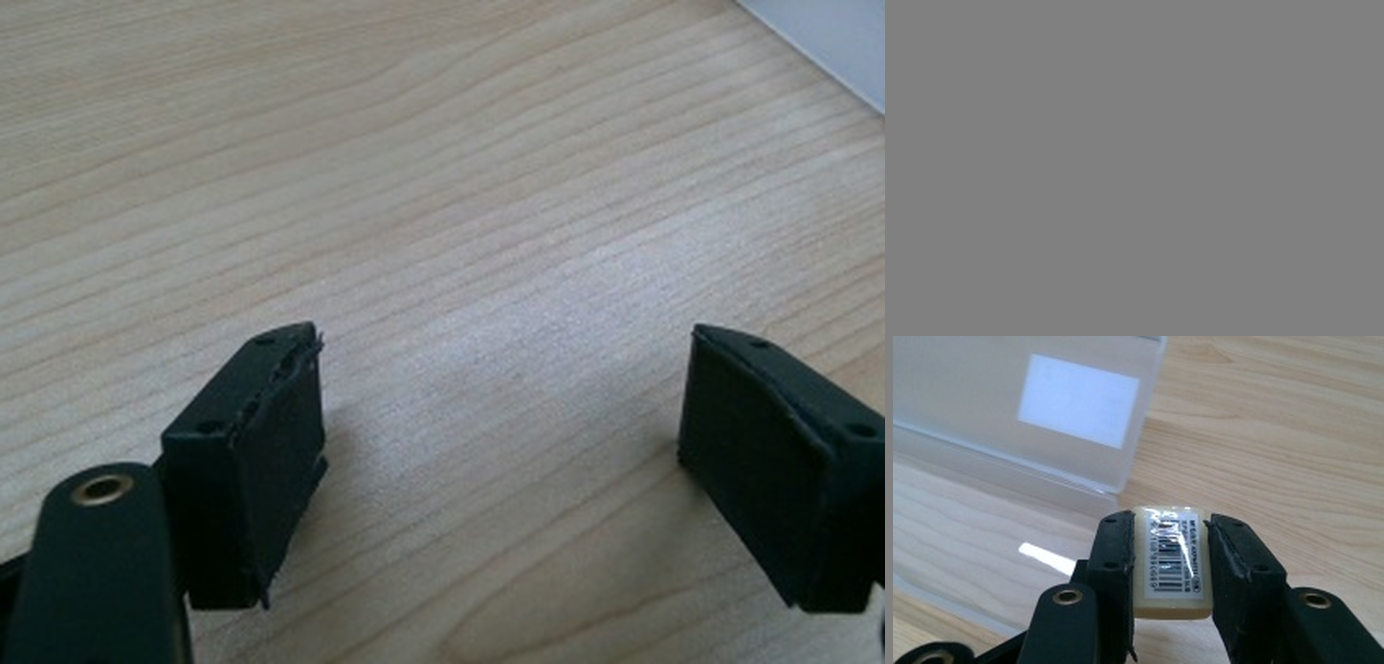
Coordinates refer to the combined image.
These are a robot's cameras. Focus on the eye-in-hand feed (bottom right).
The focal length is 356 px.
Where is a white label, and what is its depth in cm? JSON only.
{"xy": [1078, 398], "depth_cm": 16.2}
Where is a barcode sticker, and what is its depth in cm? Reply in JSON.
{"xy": [1172, 561], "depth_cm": 9.7}
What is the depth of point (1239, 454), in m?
0.204
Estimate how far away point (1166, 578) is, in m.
0.095
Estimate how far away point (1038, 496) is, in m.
0.184
